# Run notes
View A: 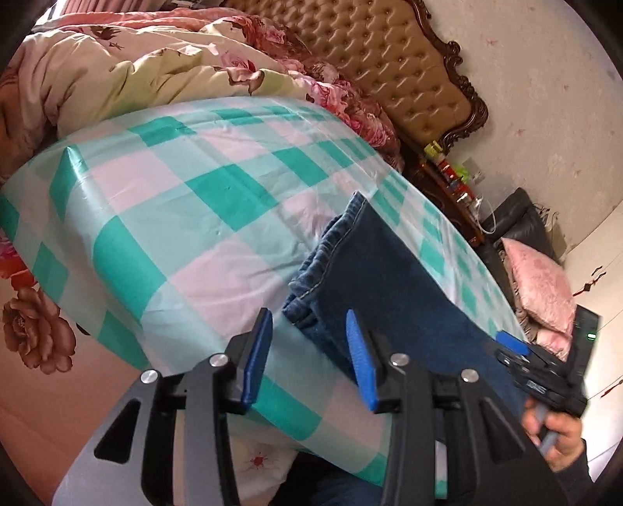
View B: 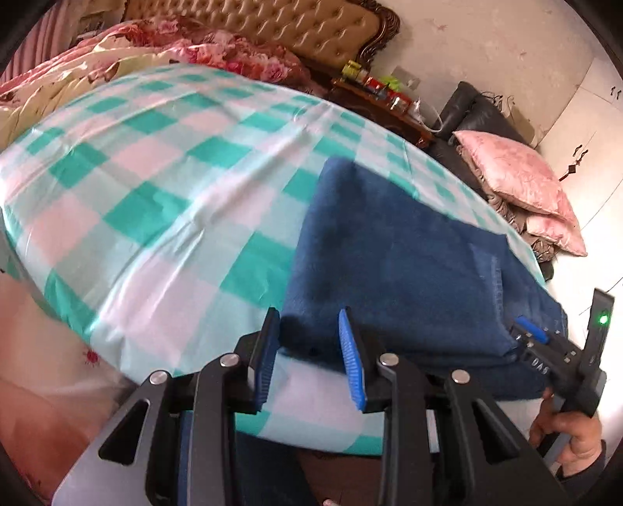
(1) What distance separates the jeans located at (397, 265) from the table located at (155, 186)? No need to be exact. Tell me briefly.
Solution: 8 inches or so.
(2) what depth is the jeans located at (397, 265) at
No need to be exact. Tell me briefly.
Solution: It's roughly 7 inches from the lens.
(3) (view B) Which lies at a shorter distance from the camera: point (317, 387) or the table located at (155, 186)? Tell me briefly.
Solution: Point (317, 387) is nearer.
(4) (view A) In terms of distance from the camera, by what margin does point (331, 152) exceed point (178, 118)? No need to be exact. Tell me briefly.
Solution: About 6 inches.
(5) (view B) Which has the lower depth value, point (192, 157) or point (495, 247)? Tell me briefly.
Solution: It's point (192, 157).
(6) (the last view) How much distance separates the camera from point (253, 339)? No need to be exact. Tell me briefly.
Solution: 4 inches, roughly.
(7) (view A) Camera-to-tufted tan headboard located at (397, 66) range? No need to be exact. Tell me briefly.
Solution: Approximately 40 inches.
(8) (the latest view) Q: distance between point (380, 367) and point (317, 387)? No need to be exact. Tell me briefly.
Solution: 3 inches
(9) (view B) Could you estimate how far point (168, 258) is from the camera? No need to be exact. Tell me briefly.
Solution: It's about 5 inches away.
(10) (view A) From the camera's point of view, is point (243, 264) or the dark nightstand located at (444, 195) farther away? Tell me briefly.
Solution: The more distant is the dark nightstand located at (444, 195).
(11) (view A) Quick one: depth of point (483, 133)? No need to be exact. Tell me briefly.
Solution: Estimated at 42 inches.
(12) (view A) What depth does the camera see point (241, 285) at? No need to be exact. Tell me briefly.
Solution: The depth is 5 inches.
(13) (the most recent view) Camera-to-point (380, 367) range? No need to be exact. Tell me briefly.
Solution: It's about 3 inches away.
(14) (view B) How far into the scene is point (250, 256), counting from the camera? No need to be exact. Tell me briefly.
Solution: Close to 6 inches.
